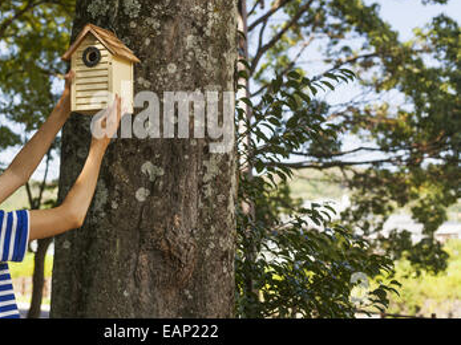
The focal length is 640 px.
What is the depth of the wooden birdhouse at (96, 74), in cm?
218.2
